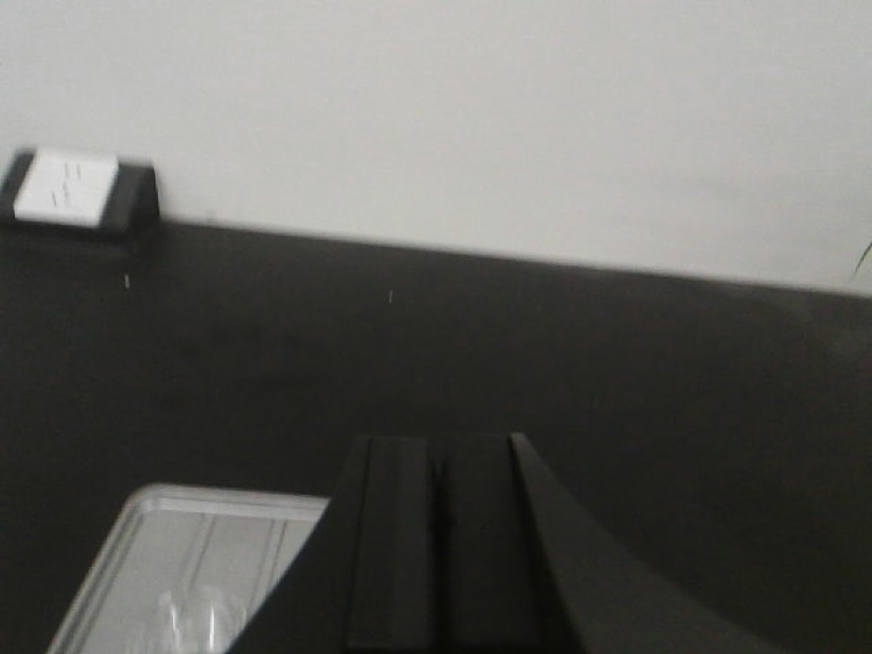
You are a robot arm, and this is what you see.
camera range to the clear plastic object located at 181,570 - 40 centimetres
